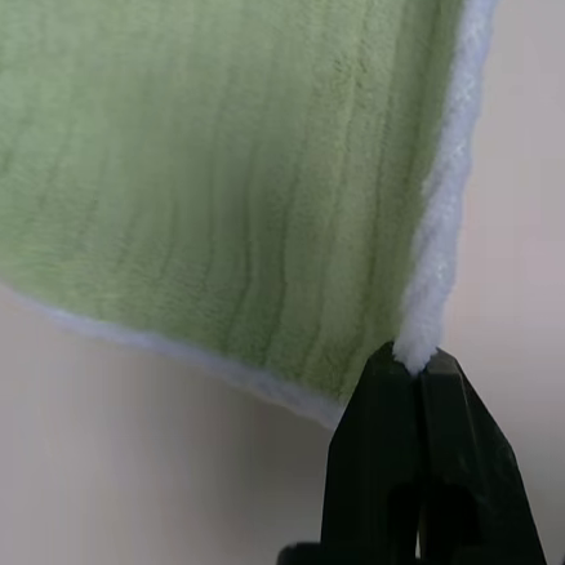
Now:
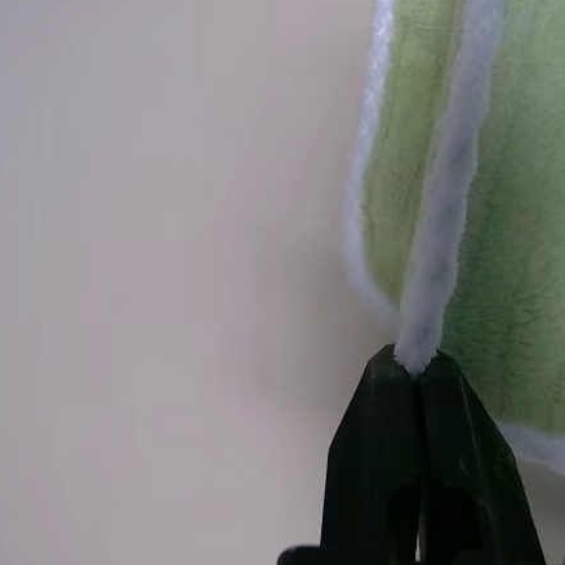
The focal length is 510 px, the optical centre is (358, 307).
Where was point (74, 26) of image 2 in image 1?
out of view
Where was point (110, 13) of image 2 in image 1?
out of view
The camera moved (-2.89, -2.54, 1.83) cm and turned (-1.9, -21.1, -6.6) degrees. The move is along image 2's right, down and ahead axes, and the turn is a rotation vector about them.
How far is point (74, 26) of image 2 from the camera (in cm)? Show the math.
Same point in image 1: out of view, so can't triangulate
Depth by eye ≈ 23.5 cm
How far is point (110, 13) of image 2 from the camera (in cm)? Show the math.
Same point in image 1: out of view, so can't triangulate
Depth by eye ≈ 22.4 cm
